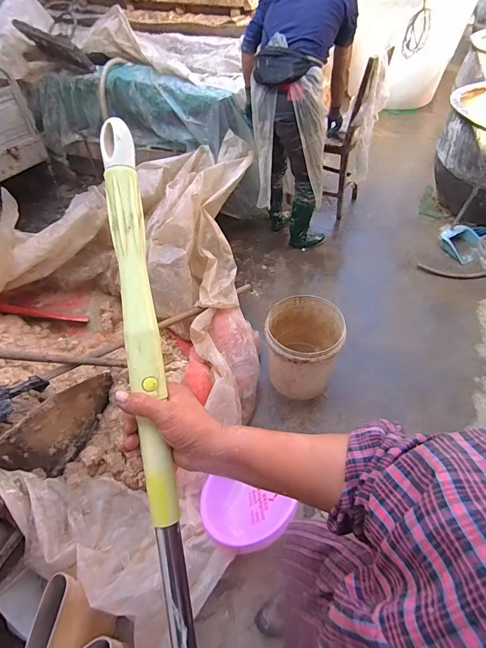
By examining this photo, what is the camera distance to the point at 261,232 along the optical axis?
258.3 centimetres

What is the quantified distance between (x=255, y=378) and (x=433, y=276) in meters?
1.478

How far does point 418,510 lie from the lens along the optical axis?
196mm

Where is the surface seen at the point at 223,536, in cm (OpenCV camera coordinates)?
(-6.3, 66.9, 111.7)

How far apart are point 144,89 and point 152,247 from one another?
3.993ft

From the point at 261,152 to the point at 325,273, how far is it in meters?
0.837

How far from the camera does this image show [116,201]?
0.363m

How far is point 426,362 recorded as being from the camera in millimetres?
1812

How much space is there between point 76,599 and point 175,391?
87.6 centimetres

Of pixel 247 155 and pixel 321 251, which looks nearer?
pixel 247 155

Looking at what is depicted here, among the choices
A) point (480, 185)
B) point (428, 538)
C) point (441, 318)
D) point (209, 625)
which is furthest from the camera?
point (480, 185)

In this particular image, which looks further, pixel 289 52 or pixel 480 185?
pixel 480 185

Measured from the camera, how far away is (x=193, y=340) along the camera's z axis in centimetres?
165.1

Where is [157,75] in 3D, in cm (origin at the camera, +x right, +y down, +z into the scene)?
(-52.6, -152.4, 217.8)

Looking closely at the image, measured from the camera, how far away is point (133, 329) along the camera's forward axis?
352mm

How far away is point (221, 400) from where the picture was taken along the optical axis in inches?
50.70

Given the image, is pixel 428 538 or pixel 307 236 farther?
pixel 307 236

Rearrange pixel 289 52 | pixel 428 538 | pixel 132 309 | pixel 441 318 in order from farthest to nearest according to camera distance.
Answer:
pixel 441 318 > pixel 289 52 > pixel 132 309 > pixel 428 538

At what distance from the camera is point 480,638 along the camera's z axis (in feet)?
0.487

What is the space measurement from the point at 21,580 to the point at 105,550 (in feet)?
0.834

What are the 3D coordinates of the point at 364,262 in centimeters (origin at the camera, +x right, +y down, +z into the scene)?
(77.4, -38.9, 225.8)

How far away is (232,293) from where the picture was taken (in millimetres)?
1775

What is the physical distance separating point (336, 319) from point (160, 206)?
1.036m
